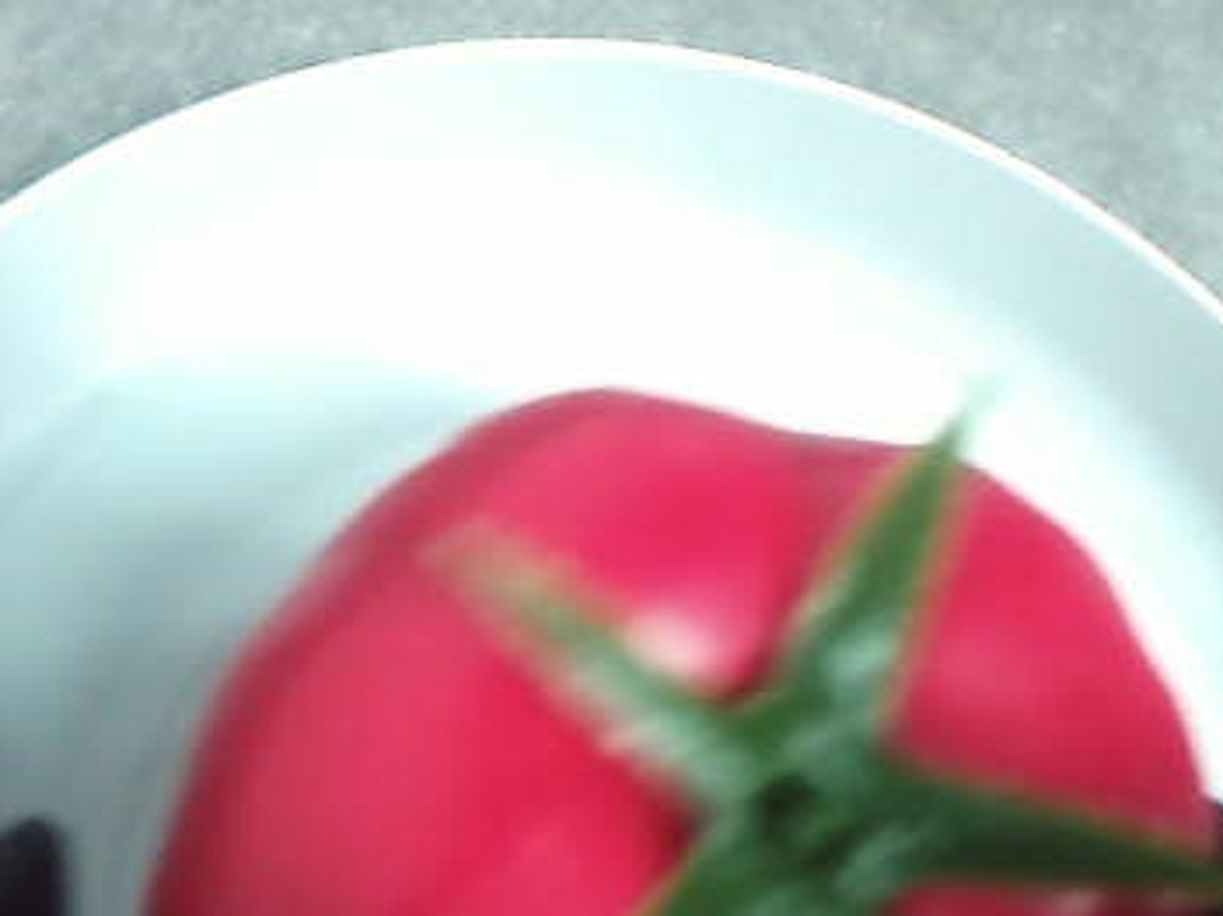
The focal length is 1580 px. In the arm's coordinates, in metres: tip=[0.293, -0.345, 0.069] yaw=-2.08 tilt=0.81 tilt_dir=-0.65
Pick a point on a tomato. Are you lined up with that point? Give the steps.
Tomato: pixel (676, 854)
Spot straight below the gripper: (643, 851)
Offset right in the image: about -0.002 m
Offset up in the image: about -0.006 m
Image right, in the arm's axes = (cos(yaw), sin(yaw)) = (cos(-2.08), sin(-2.08)) = (-0.487, -0.873)
Image up, in the arm's axes = (-sin(yaw), cos(yaw)) = (0.873, -0.487)
Move = offset right * image right + offset up * image up = -0.002 * (-0.487, -0.873) + (-0.006) * (0.873, -0.487) = (-0.004, 0.005) m
Target = tip + move = (0.293, -0.345) + (-0.004, 0.005) = (0.289, -0.340) m
Length of the move = sqrt((-0.004)^2 + 0.005^2) = 0.006 m
Lined up (within 0.02 m)? 0.006 < 0.02, so yes
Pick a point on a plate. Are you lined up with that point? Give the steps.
Plate: pixel (365, 225)
Spot straight below the gripper: (643, 851)
Offset right in the image: about -0.027 m
Offset up in the image: about 0.074 m
Image right, in the arm's axes = (cos(yaw), sin(yaw)) = (cos(-2.08), sin(-2.08)) = (-0.487, -0.873)
Image up, in the arm's axes = (-sin(yaw), cos(yaw)) = (0.873, -0.487)
Move = offset right * image right + offset up * image up = -0.027 * (-0.487, -0.873) + 0.074 * (0.873, -0.487) = (0.078, -0.012) m
Target = tip + move = (0.293, -0.345) + (0.078, -0.012) = (0.371, -0.357) m
Length of the move = sqrt(0.078^2 + (-0.012)^2) = 0.079 m
Lined up (within 0.02 m)? 0.079 >= 0.02, so no
